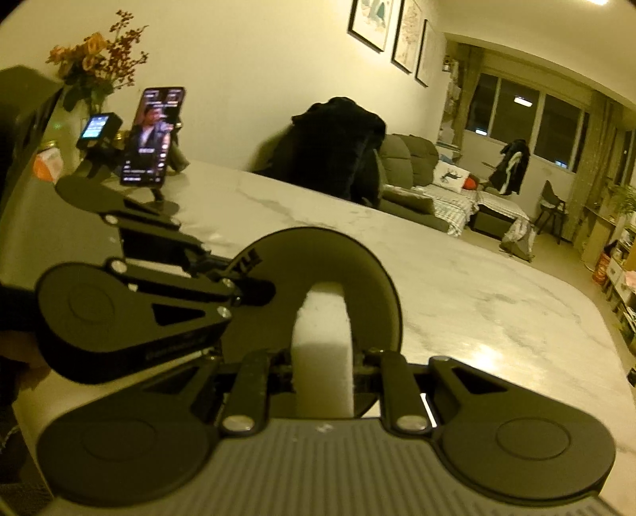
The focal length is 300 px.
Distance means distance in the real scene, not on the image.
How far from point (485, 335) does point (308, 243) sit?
0.23m

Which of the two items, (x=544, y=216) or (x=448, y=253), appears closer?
(x=448, y=253)

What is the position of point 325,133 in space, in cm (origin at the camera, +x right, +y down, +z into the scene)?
(0.2, -55.0, 112.5)

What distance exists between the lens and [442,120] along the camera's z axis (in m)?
4.07

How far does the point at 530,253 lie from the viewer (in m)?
2.83

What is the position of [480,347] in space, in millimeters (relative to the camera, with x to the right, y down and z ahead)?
(157, 80, 264)

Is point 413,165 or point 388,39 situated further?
point 413,165

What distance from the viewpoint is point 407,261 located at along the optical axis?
404mm

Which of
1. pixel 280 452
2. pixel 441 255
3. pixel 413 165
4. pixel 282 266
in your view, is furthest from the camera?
pixel 413 165

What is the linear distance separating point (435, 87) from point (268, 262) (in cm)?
420.0

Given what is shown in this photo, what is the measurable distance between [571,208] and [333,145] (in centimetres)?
525.9

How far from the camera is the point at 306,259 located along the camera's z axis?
17.9 cm

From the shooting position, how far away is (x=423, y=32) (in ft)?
7.46

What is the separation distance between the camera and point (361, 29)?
144.0cm

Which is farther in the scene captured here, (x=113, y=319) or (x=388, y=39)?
(x=388, y=39)

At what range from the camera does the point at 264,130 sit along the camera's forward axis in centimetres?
124.4

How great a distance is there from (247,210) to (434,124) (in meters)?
4.10

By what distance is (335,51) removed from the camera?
54.20 inches

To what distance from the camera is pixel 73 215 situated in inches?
4.11

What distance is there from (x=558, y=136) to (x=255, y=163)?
540.7 centimetres

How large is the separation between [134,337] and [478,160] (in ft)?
17.98

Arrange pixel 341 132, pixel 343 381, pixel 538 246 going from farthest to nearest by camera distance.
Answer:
pixel 538 246 → pixel 341 132 → pixel 343 381

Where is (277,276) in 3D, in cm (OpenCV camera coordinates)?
(-3.0, 0.5, 18.4)
